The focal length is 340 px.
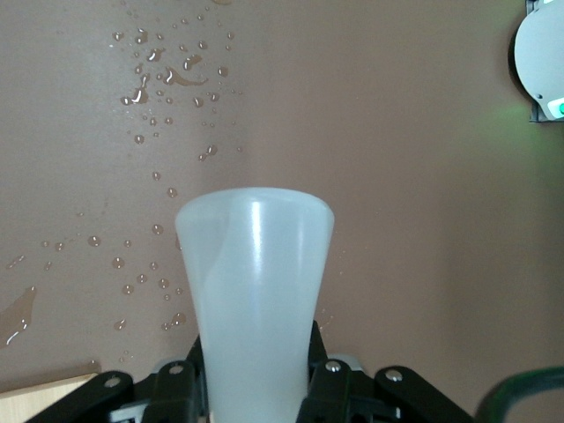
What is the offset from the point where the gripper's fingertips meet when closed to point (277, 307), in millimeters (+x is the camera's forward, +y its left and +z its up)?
(-44, -8, 26)

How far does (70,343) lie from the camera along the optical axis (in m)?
0.331

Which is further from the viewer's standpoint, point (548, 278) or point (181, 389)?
point (548, 278)

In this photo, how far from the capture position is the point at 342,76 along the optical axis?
0.420m

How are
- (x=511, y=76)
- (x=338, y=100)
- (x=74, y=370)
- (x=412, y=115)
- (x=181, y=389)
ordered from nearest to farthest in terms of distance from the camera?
(x=181, y=389) → (x=74, y=370) → (x=338, y=100) → (x=412, y=115) → (x=511, y=76)

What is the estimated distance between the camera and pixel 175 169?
36.1cm

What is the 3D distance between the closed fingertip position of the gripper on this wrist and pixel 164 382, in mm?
62

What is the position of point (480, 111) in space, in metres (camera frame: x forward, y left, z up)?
(0.488, -0.284, 0.146)

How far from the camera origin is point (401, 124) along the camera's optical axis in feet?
1.466

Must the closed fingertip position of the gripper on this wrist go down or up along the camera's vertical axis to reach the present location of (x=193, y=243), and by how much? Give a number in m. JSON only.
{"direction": "up", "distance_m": 0.048}

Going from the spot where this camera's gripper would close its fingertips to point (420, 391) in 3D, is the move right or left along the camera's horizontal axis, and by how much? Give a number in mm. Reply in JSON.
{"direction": "right", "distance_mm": 52}

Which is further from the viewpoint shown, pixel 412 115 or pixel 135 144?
pixel 412 115

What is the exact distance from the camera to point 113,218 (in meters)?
0.343

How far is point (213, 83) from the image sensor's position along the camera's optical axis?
1.221 ft

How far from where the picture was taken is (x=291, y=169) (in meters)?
0.399

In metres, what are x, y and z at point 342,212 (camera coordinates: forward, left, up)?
(0.421, -0.072, 0.000)

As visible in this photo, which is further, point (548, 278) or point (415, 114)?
point (548, 278)

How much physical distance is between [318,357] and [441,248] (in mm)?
398

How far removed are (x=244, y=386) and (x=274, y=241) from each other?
5.1 cm

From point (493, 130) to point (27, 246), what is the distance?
0.596m

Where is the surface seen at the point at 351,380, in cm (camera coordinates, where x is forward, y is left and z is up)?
(11.1, -2.2, -5.5)

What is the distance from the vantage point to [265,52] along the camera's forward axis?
0.389m

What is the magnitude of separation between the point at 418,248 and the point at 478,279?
0.117m

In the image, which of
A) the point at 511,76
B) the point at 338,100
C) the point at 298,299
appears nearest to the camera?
the point at 298,299

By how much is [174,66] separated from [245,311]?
0.323 meters

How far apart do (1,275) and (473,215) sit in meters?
0.563

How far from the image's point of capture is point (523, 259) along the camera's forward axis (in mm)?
515
